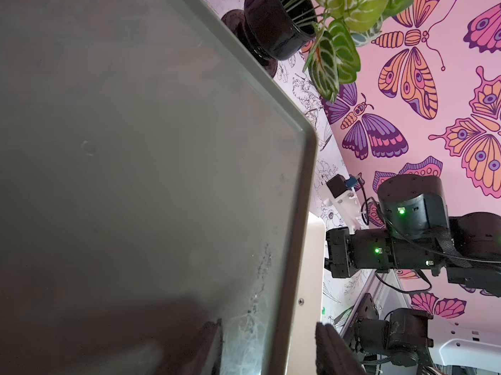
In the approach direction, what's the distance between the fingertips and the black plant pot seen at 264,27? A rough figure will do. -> ~12 inches
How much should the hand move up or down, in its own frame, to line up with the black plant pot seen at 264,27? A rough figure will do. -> 5 inches up
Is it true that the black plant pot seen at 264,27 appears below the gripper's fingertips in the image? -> no
